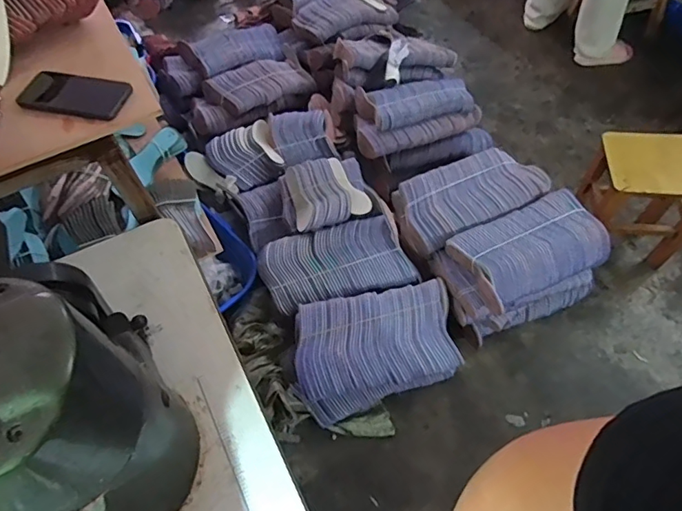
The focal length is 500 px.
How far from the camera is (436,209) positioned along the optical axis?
1.400 m

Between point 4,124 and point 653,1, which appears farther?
point 653,1

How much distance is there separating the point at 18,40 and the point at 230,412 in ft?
2.341

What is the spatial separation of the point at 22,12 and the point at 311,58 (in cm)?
128.9

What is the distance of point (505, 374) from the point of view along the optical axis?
1.437 m

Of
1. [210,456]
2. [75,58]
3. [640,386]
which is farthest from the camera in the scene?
[640,386]

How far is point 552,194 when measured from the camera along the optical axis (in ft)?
4.491

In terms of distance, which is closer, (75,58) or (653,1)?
(75,58)

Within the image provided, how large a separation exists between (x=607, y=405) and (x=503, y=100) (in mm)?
1232

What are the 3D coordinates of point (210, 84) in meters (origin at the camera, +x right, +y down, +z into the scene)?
(-0.485, -0.636, 1.840)

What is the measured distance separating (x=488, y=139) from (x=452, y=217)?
52.6 centimetres

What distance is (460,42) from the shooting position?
7.797ft

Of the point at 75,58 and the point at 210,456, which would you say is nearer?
the point at 210,456

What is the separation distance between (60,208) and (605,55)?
2172 millimetres

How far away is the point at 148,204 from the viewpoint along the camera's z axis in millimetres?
879

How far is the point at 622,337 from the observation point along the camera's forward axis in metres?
1.503

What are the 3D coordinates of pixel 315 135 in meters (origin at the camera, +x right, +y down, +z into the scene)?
(-0.085, -0.407, 1.677)

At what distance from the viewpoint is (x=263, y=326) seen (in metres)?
1.416

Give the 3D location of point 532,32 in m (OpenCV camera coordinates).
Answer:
(0.937, -1.088, 2.418)

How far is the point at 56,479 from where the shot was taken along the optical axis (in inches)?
16.65

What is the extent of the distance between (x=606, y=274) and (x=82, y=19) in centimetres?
158.0

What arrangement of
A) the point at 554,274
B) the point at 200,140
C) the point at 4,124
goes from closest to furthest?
the point at 4,124
the point at 554,274
the point at 200,140

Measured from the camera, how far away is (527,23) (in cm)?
240.2
